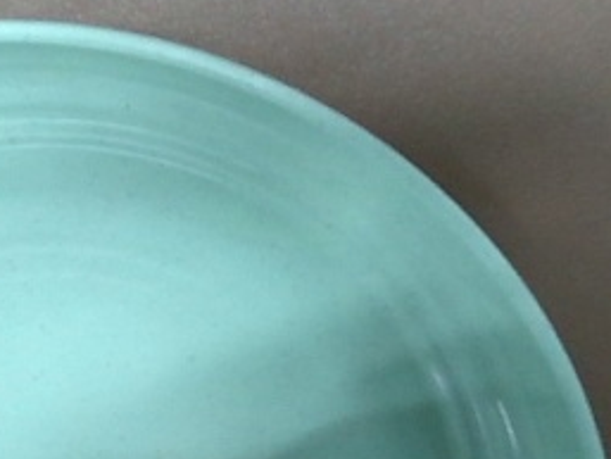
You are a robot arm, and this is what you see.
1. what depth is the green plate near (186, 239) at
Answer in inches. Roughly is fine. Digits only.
6
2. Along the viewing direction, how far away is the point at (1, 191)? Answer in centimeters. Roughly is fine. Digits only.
16
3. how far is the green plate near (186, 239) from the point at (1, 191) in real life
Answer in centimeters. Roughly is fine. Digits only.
3
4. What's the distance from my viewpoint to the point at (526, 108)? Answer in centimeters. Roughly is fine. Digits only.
17
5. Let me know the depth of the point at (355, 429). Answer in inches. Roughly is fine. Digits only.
7
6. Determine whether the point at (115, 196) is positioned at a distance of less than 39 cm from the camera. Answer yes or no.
Yes.
